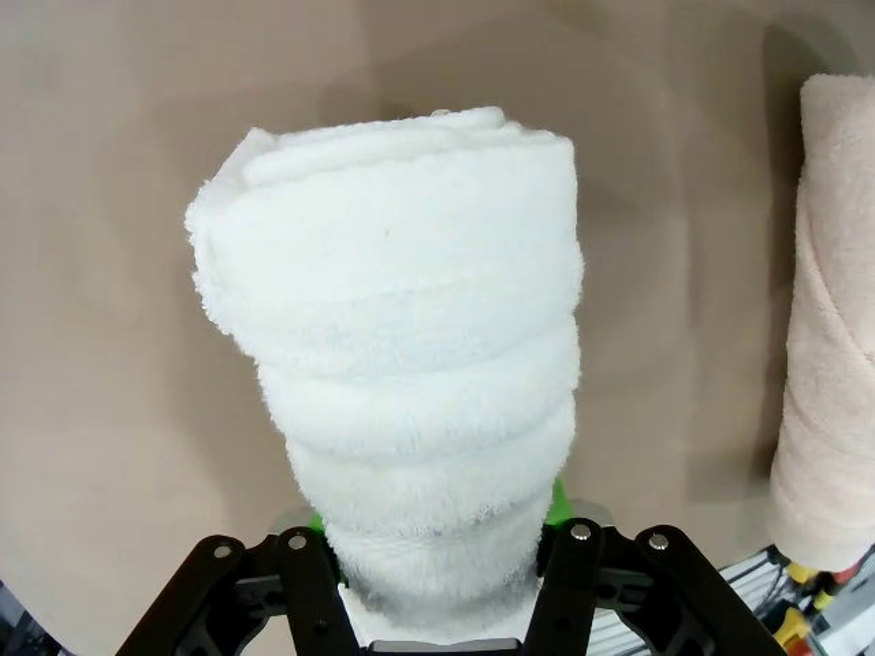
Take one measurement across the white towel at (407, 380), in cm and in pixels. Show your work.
Actual size ≈ 6.0 cm
Edge pixels: (264, 394), (578, 364)
Apparent size = √((578 - 264)² + (394 - 364)²) = 315 px
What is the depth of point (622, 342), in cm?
17.6
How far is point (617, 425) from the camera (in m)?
0.190
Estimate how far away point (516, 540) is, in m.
0.098
